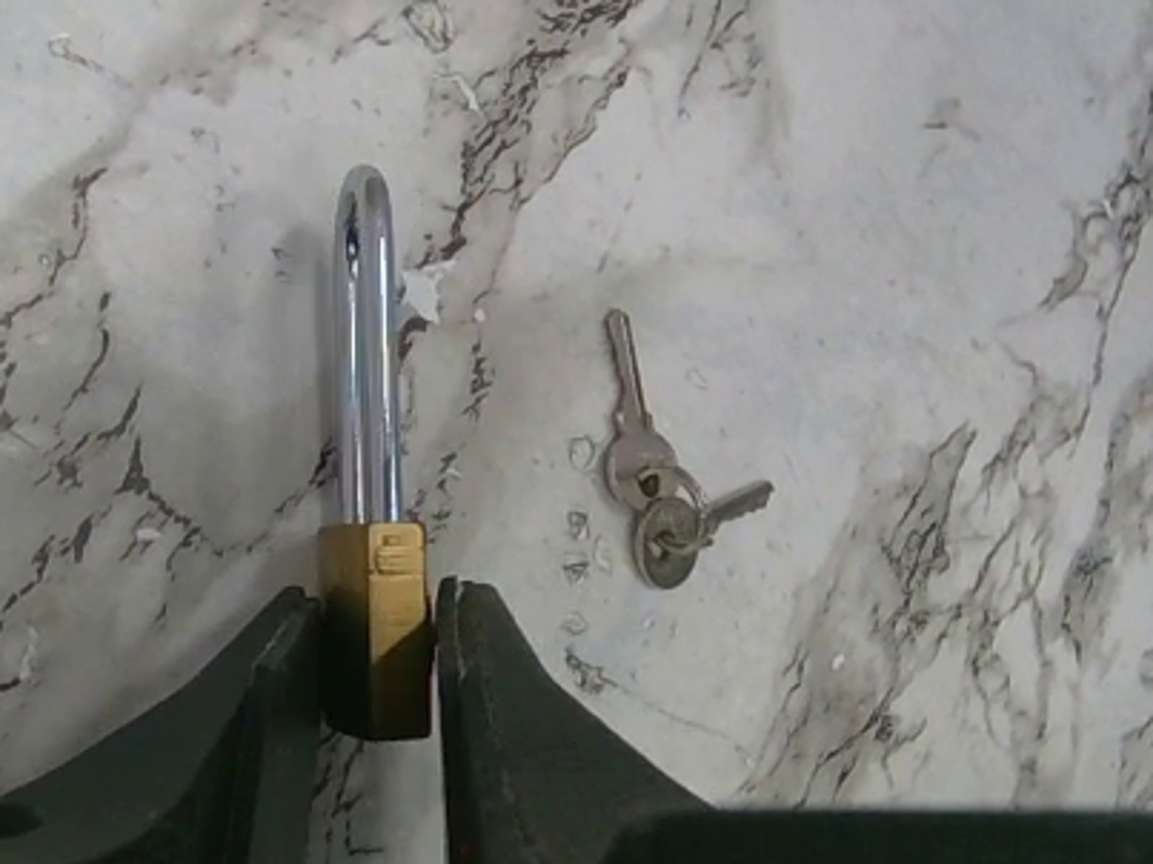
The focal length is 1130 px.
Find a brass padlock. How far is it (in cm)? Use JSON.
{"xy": [376, 576], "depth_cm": 14.1}
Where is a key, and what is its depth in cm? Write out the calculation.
Location: (668, 524)
Edge pixels: (666, 496), (666, 587)
Span in pixels = 587 - 496 = 91 px
Physical span ~ 1.6 cm
Distance = focal length * physical span / span in pixels = 1130 * 1.6 / 91 = 19.9 cm
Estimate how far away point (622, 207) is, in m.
0.192
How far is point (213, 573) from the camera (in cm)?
15.2
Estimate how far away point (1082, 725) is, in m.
0.244
